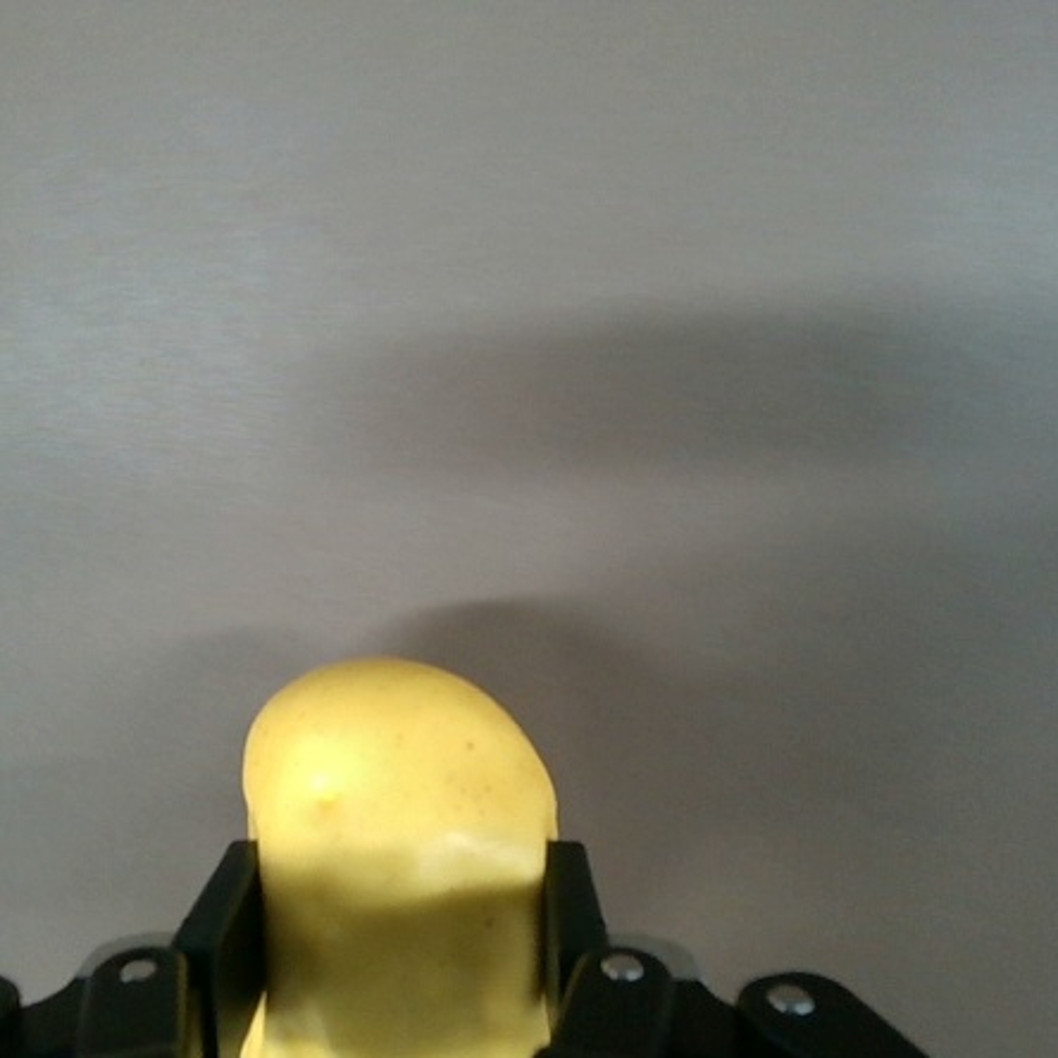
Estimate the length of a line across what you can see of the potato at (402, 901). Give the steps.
Actual size ≈ 4.3 cm
Endpoints: (264, 900), (540, 902)
Size in pixels = √((540 − 264)² + (902 − 900)²) = 276 px
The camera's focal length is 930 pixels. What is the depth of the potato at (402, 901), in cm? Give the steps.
Distance from the camera = focal length × actual size / size in pixels = 930 × 4.3 / 276 = 14.5 cm
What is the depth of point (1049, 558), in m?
0.194
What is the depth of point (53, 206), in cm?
18.5
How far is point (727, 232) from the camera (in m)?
0.183
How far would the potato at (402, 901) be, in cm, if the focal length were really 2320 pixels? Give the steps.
Distance from the camera = focal length × actual size / size in pixels = 2320 × 4.3 / 276 = 36.1 cm
